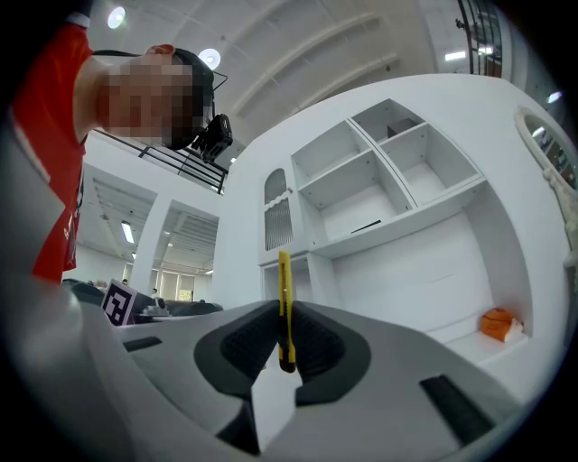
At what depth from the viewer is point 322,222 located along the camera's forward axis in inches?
30.11

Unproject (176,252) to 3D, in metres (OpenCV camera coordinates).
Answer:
(-3.432, 0.693, 3.411)

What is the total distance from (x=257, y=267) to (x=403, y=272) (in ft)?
3.139

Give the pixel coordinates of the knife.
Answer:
(284, 272)

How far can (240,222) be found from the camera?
4.828 ft

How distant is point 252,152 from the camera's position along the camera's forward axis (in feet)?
6.629

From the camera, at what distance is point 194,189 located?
1780mm

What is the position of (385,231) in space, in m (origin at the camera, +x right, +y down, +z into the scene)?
(0.331, 0.007, 0.417)

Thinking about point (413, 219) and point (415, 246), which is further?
point (415, 246)

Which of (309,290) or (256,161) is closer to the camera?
(309,290)

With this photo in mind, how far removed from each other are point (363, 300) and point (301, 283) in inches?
13.72

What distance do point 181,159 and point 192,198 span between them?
3.351ft

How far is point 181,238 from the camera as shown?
8.927ft

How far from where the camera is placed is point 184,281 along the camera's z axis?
5.234 metres

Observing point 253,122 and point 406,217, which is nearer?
point 406,217

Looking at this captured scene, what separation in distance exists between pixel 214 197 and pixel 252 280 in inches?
64.89

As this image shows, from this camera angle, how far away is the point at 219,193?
2376mm

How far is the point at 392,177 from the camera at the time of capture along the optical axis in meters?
0.399
